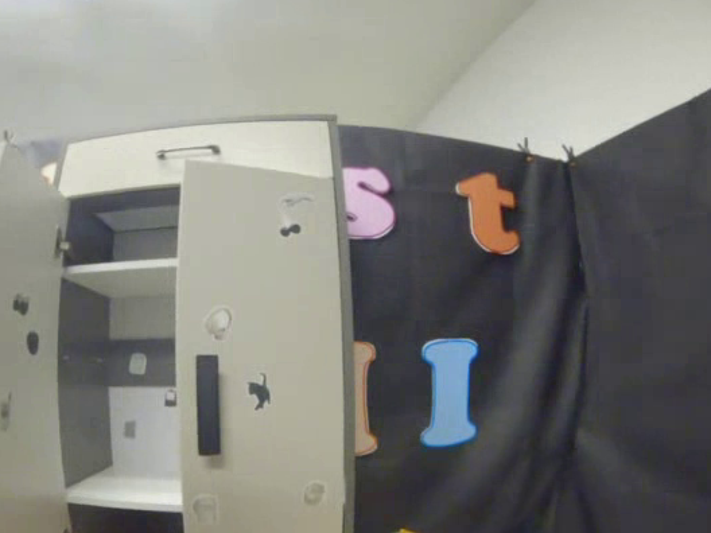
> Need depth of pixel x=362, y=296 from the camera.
It's 1075 millimetres away.
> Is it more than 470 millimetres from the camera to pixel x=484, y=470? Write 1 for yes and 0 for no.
1
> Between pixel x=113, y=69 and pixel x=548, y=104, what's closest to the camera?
That would be pixel x=548, y=104.
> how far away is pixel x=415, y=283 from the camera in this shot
Approximately 1110 millimetres.
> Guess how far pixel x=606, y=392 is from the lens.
1028 millimetres, roughly.
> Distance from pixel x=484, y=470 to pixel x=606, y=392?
That's roughly 435 millimetres.
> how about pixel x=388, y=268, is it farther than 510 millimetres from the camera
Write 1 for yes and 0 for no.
1
